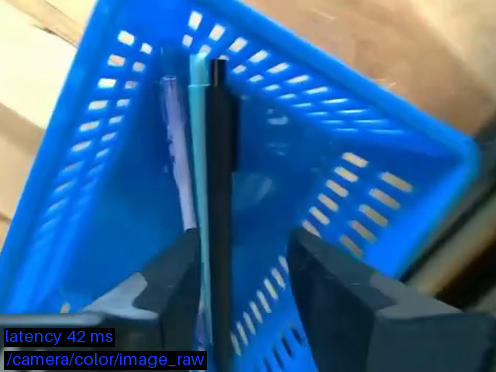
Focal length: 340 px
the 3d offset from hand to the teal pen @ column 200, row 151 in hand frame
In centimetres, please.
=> I'd say 1.6cm left, 2.3cm up and 2.3cm forward.
